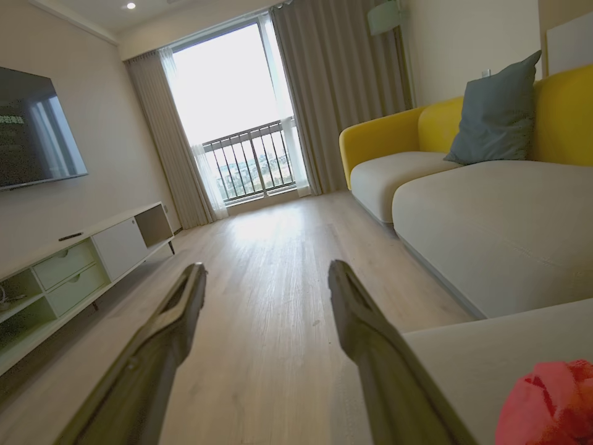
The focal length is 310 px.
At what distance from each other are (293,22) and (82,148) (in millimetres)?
2298

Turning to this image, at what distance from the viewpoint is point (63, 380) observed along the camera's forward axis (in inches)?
45.99

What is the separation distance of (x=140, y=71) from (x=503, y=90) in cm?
324.1

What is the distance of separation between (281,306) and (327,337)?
12.75 inches

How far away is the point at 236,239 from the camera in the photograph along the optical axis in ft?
8.439

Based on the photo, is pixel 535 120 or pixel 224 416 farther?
pixel 535 120

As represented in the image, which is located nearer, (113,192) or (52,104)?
(52,104)

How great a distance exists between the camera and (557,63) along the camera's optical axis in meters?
1.461

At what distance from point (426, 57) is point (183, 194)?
9.023 feet

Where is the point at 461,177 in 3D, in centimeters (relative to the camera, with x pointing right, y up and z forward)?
(65.2, 18.0, 127.2)

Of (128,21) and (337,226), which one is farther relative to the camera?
(128,21)

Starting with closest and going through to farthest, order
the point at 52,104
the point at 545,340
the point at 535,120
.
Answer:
the point at 545,340 < the point at 535,120 < the point at 52,104

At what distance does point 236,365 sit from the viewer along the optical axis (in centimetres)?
104.4

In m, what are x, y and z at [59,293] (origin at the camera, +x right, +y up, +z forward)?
(-1.166, -0.354, 1.379)

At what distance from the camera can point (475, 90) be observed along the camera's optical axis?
151.1 cm

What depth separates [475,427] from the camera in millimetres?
316

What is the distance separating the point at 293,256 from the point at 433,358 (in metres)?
1.448

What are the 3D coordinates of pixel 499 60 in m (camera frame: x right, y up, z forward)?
(1.192, 0.955, 1.870)

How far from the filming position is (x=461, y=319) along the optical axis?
1006 mm

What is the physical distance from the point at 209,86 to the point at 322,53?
4.112 feet

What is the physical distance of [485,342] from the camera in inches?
16.76

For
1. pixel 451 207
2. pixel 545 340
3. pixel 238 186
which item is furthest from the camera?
pixel 238 186

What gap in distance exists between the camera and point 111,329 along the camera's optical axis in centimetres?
151.6
